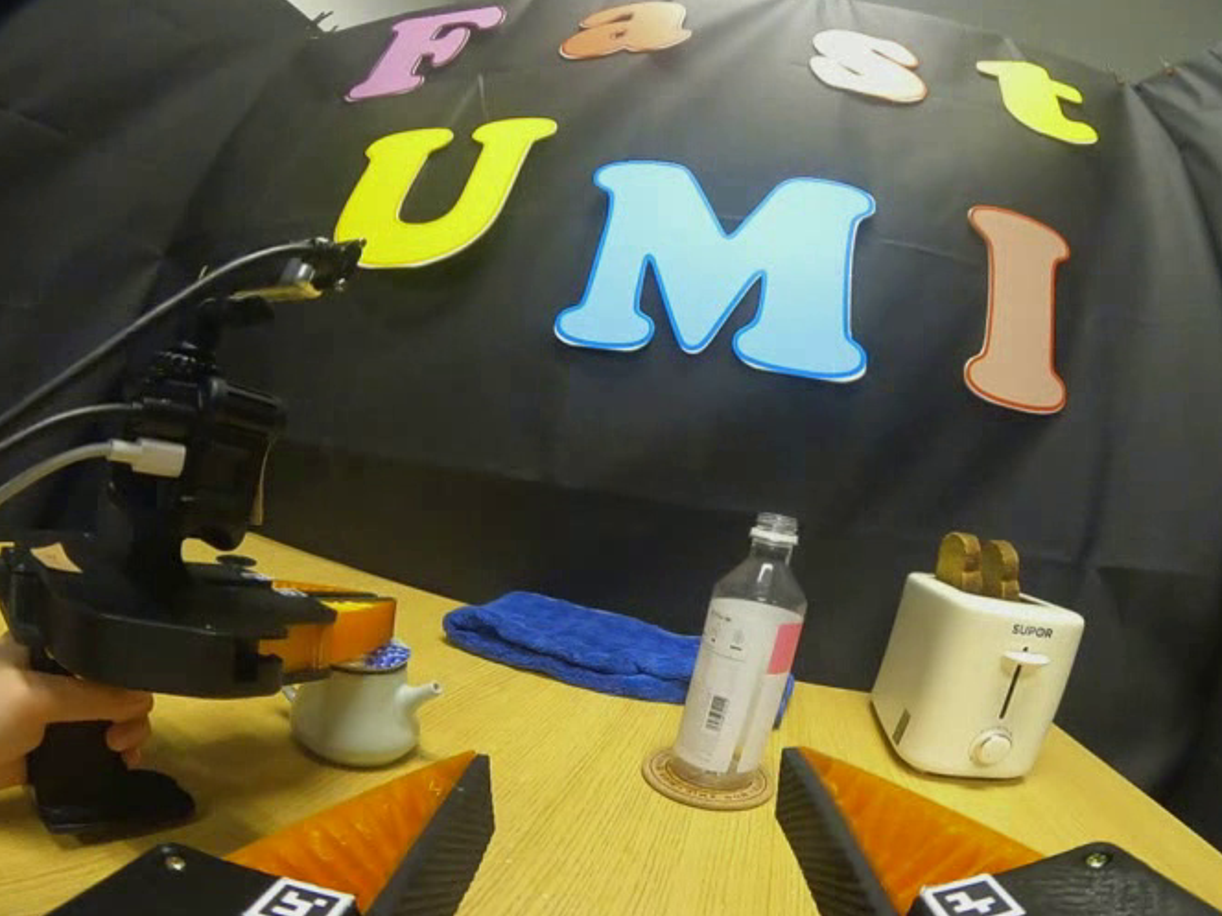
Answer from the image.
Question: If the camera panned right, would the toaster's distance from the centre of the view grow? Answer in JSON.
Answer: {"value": "no"}

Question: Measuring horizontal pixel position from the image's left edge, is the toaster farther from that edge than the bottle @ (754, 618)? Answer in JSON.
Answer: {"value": "yes"}

